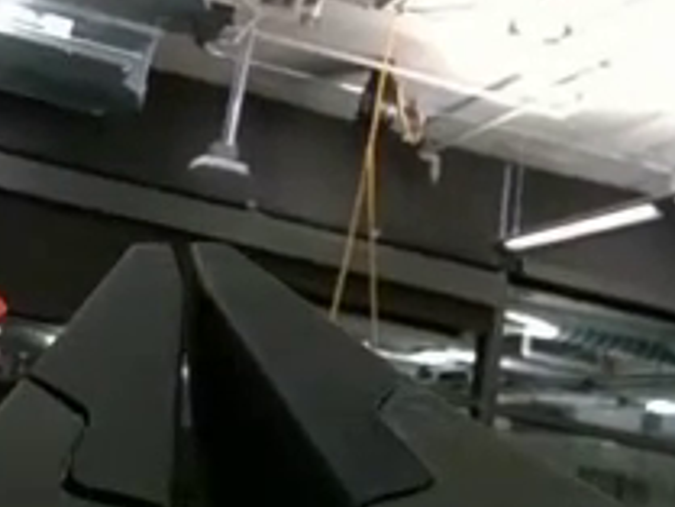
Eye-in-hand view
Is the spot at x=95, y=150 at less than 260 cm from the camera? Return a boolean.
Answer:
false
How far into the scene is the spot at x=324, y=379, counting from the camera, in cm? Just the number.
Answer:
7.8
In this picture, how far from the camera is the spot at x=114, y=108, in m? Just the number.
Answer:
4.667
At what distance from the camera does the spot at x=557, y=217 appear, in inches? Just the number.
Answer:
211.0
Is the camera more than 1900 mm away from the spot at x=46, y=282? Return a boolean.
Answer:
true
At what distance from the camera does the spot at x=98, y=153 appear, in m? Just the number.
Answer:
4.770
